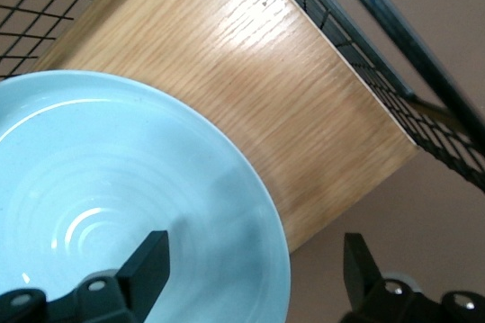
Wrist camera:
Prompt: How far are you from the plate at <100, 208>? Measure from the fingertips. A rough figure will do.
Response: 3 inches

